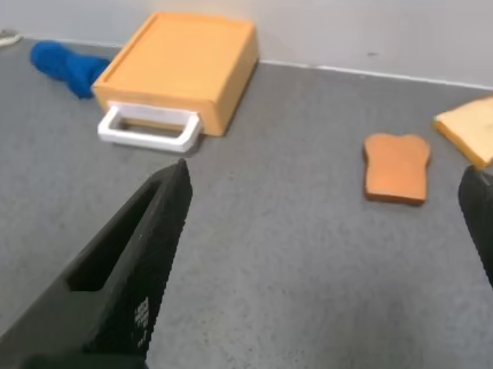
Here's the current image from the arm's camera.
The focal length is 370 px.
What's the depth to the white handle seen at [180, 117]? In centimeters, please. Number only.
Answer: 55.5
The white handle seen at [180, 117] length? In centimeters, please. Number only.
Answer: 15.1
